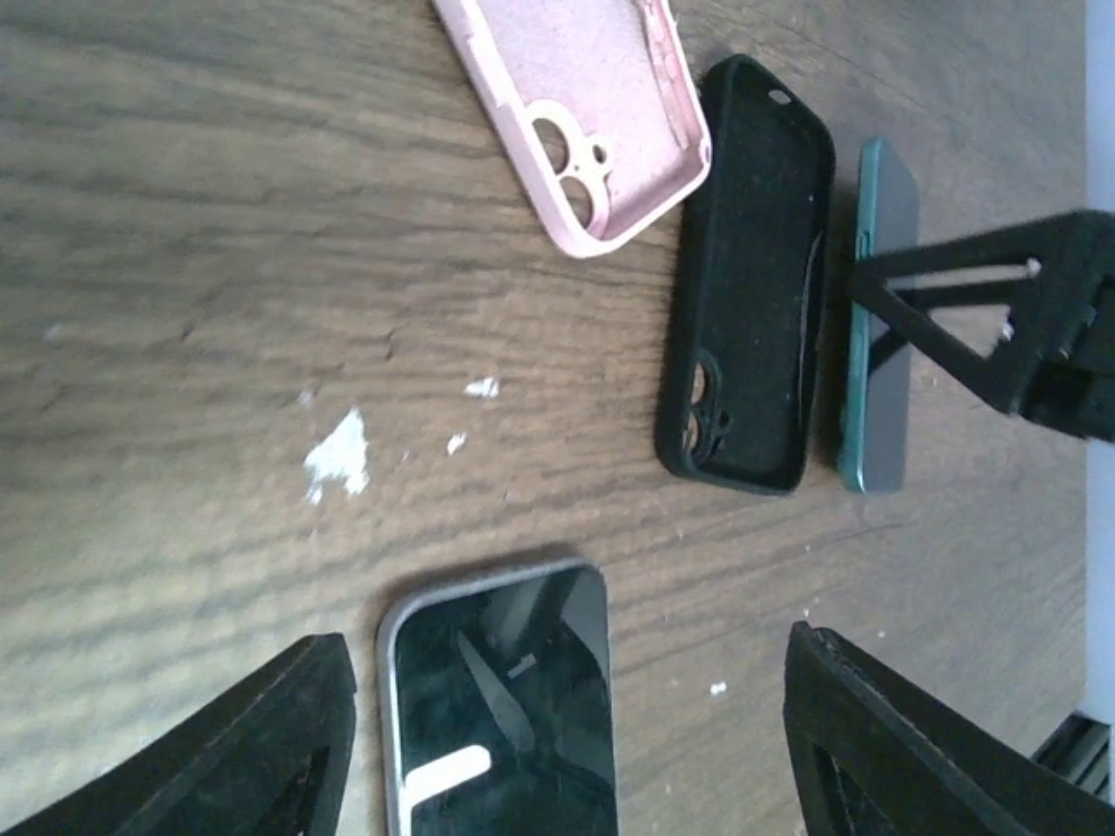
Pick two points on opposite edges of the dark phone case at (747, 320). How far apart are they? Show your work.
Physical size ≈ 15.3 cm
Edges: (725, 485), (779, 83)
Size in the image = √((779 - 725)² + (485 - 83)²) = 406 px
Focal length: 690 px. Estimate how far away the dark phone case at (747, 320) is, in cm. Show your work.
Depth = focal length × physical size / size in the image = 690 × 15.3 / 406 = 26.0 cm
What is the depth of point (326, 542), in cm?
15.9
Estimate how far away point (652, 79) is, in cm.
22.0
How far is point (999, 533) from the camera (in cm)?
42.9
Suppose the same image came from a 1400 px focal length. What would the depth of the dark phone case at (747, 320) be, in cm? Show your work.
Depth = focal length × physical size / size in the image = 1400 × 15.3 / 406 = 52.8 cm
